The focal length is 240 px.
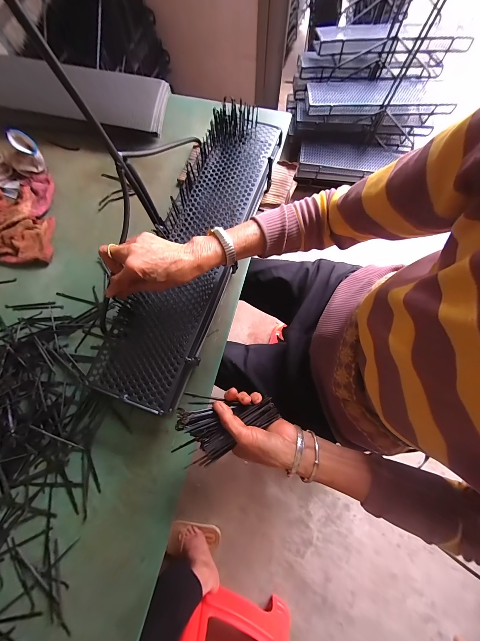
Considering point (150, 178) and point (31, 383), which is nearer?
point (31, 383)

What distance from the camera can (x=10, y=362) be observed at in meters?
0.45

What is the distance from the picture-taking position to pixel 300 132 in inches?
44.97

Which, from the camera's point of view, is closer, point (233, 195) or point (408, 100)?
point (233, 195)

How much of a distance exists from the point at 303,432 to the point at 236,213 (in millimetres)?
388

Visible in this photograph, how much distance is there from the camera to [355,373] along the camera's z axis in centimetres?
35.4

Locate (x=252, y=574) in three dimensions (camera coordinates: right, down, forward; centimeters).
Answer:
(4.4, 89.0, 82.9)

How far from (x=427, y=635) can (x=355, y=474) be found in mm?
1142

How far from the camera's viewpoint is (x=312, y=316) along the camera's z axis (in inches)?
20.34

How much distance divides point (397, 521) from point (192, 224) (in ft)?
1.77

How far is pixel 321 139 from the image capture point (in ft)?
3.84

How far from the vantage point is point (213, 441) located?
0.32 m

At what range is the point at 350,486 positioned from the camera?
29.5cm

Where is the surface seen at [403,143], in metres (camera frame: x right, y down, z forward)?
(0.783, -0.849, 1.132)

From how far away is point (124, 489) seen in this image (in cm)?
40.4

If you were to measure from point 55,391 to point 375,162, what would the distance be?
4.850 feet

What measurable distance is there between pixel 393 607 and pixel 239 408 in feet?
3.71

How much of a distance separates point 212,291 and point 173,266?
10.2cm

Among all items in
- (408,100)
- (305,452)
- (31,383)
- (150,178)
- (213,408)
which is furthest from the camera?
(408,100)

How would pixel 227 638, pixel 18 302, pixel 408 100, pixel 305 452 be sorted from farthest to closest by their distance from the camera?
pixel 408 100
pixel 227 638
pixel 18 302
pixel 305 452

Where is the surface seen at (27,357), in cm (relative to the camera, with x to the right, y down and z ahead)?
(-41.7, 7.3, 46.2)

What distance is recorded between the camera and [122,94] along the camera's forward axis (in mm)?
624

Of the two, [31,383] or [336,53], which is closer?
[31,383]
